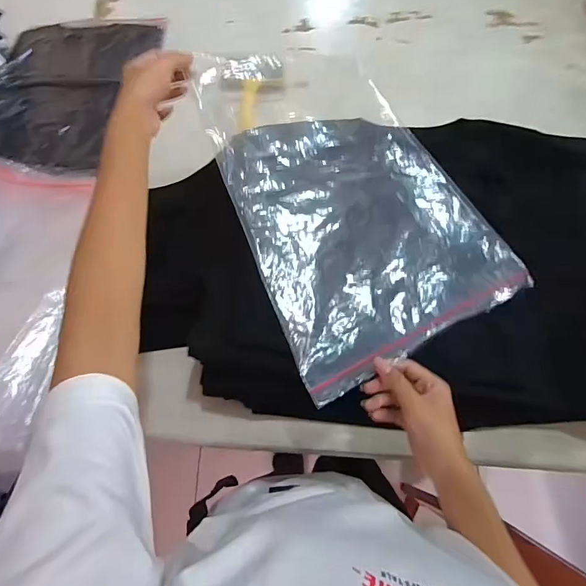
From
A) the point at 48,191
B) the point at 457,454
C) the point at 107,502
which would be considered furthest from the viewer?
the point at 48,191

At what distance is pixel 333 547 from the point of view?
0.26m

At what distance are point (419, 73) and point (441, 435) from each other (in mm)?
604

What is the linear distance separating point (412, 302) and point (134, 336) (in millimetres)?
303

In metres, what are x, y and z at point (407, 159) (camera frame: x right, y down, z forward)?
(0.147, -0.178, 0.520)

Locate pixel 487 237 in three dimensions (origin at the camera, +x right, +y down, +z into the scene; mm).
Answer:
(228, -70, 493)

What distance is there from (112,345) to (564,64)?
0.82 m

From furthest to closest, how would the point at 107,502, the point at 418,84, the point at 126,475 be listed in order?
the point at 418,84 > the point at 126,475 > the point at 107,502

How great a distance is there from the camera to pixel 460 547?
1.053 feet

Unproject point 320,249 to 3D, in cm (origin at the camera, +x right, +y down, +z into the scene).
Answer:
(3.0, -5.2, 45.5)

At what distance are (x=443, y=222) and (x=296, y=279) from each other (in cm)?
20.6

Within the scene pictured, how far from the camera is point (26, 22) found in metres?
0.76

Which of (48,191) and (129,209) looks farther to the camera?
(48,191)

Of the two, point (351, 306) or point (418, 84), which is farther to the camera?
point (418, 84)

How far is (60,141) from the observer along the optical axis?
1.968 feet

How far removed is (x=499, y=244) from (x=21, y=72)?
83.7 cm

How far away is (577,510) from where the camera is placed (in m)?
1.21

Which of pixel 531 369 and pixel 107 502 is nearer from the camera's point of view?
pixel 107 502

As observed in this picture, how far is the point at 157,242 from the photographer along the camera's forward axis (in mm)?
532

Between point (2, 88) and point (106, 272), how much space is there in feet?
2.03

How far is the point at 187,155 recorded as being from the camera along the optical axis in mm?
550

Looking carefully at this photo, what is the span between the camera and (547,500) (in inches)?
47.16

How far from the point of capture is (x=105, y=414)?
9.21 inches
